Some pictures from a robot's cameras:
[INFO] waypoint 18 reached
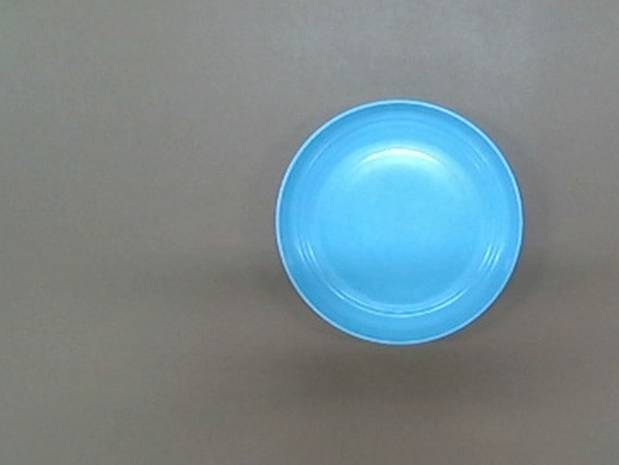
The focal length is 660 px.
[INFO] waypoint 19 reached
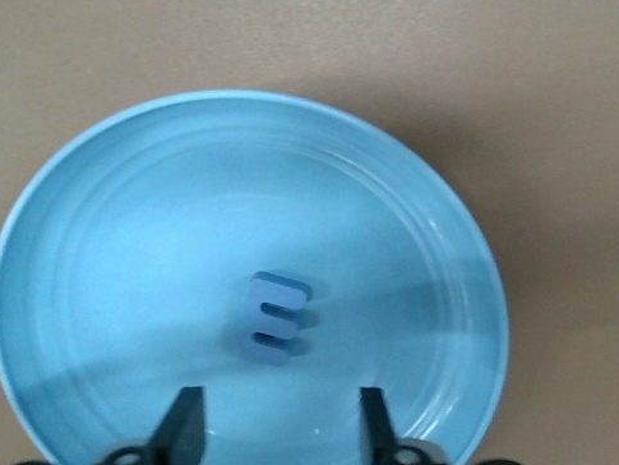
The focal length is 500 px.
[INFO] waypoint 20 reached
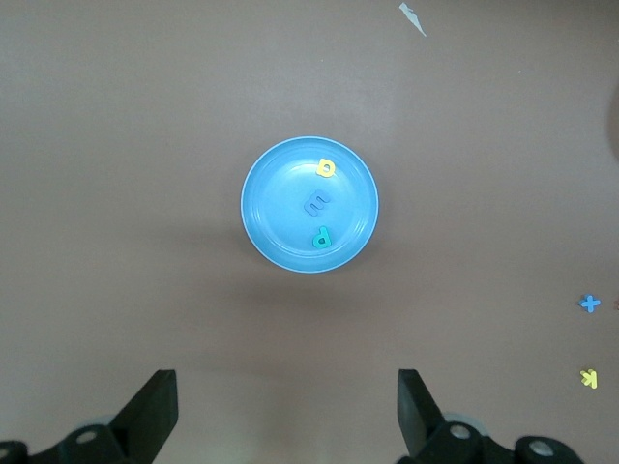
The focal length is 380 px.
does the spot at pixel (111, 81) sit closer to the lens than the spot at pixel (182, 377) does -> Yes
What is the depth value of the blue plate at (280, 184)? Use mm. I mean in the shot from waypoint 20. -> That's 550 millimeters.
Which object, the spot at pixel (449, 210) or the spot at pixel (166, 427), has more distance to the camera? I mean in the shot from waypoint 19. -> The spot at pixel (449, 210) is the more distant one.
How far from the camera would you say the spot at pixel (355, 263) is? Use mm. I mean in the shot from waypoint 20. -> Somewhere near 583 millimeters.
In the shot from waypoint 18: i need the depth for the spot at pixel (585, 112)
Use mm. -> Close to 515 millimeters.
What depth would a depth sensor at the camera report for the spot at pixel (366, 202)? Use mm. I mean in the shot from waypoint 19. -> Approximately 184 millimeters.
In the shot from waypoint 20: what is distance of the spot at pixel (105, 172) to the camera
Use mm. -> It's 548 millimeters away.
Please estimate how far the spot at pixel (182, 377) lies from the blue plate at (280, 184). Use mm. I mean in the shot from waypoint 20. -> Best guess: 359 millimeters.
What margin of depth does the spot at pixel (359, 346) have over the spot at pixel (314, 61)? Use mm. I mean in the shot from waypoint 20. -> Around 89 millimeters, I think.
